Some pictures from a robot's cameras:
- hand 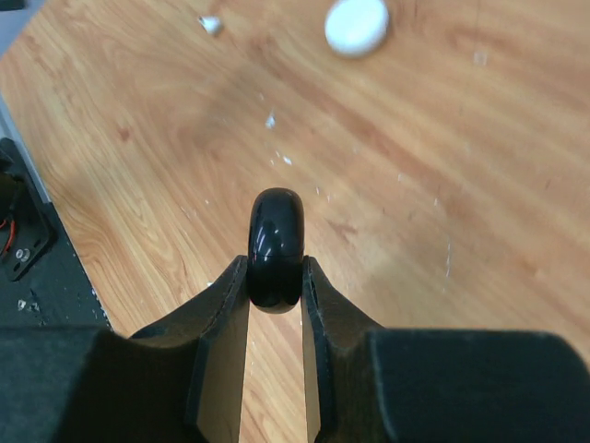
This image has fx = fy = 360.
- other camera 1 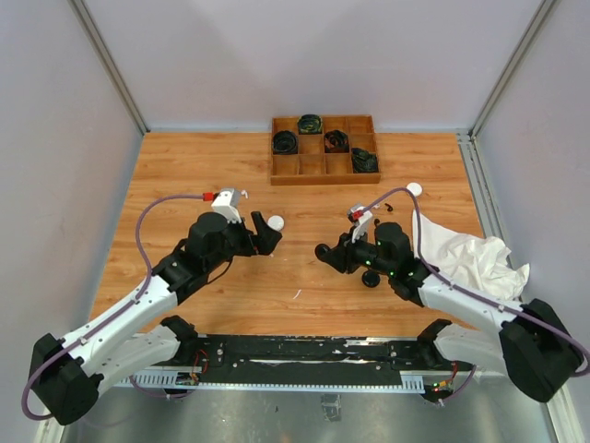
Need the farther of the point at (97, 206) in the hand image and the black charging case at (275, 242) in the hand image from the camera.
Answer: the point at (97, 206) in the hand image
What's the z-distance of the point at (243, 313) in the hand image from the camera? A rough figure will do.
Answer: about 116 mm
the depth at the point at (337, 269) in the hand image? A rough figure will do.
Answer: about 245 mm
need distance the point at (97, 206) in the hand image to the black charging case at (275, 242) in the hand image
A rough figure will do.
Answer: about 307 mm
